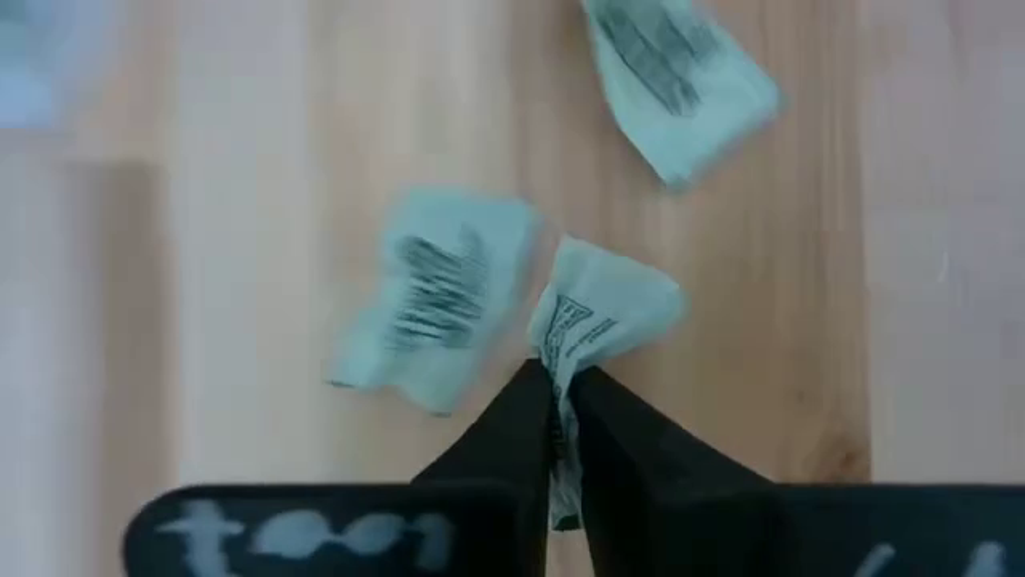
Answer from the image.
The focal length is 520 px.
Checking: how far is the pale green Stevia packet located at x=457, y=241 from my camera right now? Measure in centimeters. 12.9
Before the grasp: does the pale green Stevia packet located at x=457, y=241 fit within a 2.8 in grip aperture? yes
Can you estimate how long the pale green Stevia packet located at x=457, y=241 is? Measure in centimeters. 5.3
